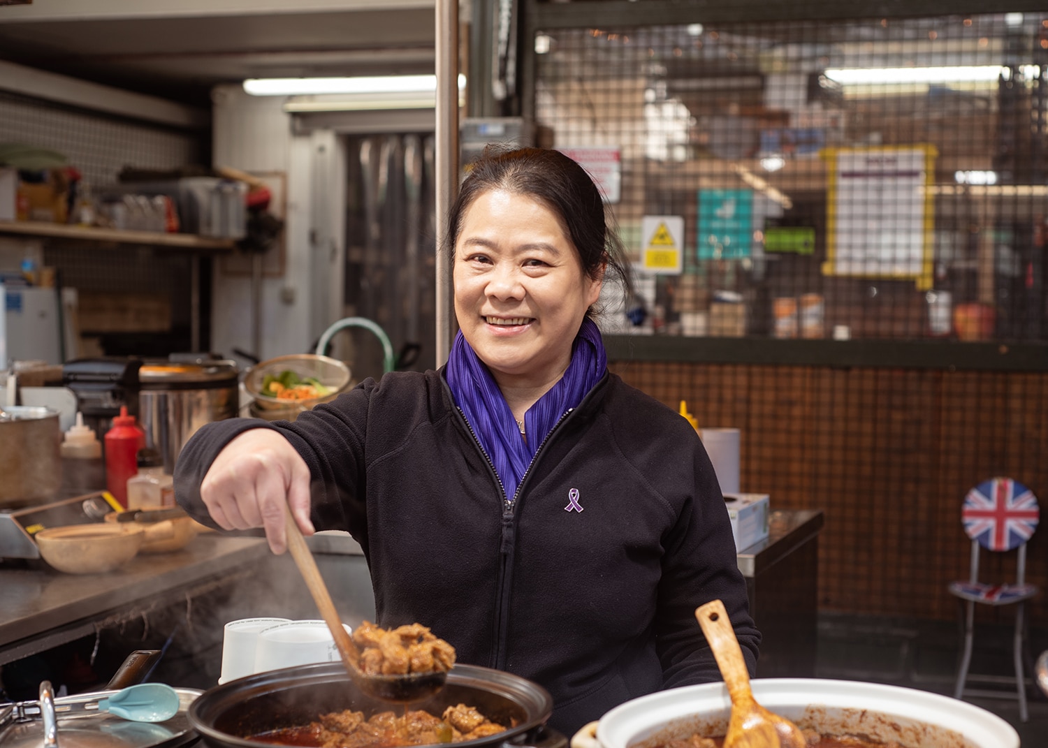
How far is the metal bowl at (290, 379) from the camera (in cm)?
359.8
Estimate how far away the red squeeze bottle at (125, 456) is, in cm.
286.7
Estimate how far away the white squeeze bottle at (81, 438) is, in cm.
293.8
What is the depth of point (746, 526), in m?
2.596
